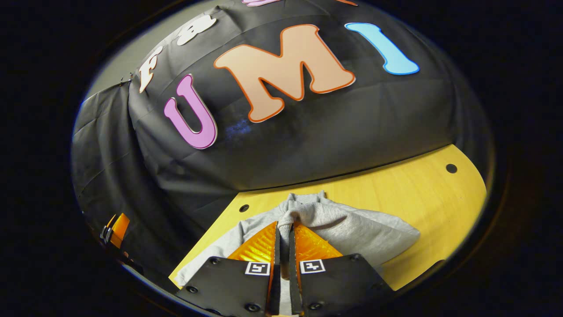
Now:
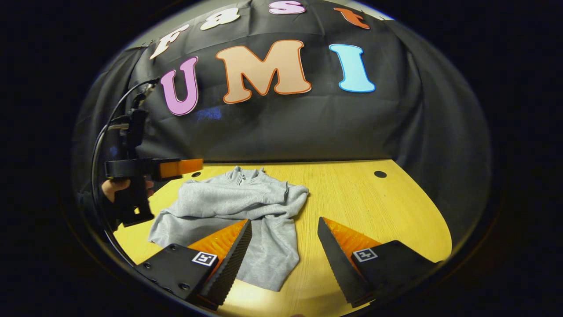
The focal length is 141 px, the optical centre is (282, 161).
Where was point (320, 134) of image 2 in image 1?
[384, 132]
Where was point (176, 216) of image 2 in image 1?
hidden
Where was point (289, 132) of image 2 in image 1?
[348, 138]
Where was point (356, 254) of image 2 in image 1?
on the gripper
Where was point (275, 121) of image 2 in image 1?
[326, 128]
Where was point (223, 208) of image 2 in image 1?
hidden
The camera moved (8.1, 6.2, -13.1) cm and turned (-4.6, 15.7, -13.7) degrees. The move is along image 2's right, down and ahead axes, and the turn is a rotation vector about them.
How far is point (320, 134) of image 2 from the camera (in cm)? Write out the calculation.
In image 1: (384, 132)
Lens distortion: too large to triangulate
Estimated depth ≈ 57.4 cm
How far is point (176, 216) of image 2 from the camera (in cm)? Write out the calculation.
In image 1: hidden, so can't triangulate
Estimated depth ≈ 33.5 cm
